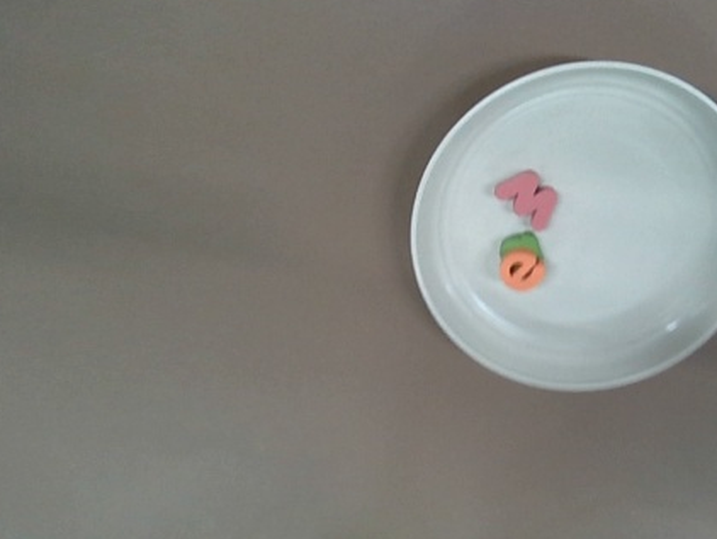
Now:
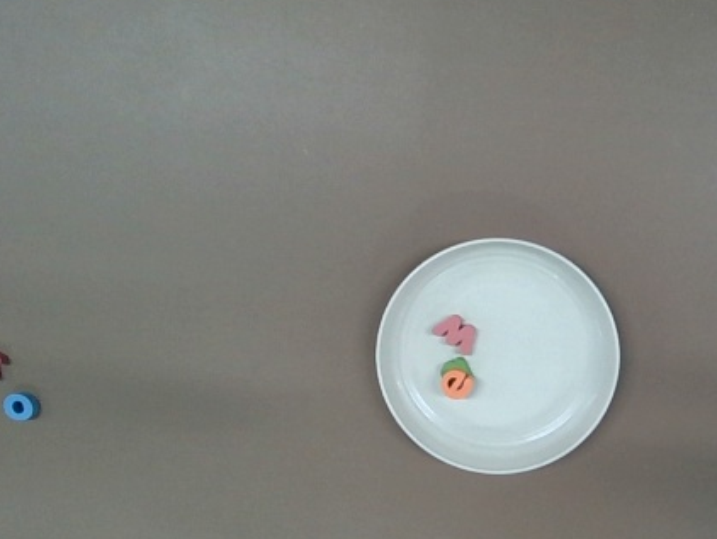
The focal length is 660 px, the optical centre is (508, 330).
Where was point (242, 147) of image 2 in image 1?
out of view
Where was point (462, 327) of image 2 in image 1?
[540, 190]
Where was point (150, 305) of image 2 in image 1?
[53, 108]
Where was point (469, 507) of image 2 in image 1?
[513, 415]
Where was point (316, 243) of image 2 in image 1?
[322, 34]
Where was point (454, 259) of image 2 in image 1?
[544, 86]
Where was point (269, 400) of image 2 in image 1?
[248, 264]
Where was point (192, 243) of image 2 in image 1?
[114, 12]
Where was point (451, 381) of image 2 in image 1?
[514, 267]
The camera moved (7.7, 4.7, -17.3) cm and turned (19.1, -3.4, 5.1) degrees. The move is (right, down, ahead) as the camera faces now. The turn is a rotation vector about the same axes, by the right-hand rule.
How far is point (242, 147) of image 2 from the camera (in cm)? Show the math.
In image 1: out of view, so can't triangulate
Depth by eye: about 52.7 cm
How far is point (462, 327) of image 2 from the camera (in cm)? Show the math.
In image 1: (540, 190)
Lens distortion: small
With the camera's turn undone = (540, 190) rotated by (-19.1, 3.4, -5.1) degrees = (576, 408)
Disparity in x = 576 - 462 = 114 px
Pixels from centre = 576 - 508 = 68 px
Depth = (focal length * move right - pixels from centre * move ahead) / disparity = (660 * 7.7 - 68 * (-17.3)) / 114 = (5082 - (-1176.4)) / 114 = 6258.4 / 114 = 54.9 cm
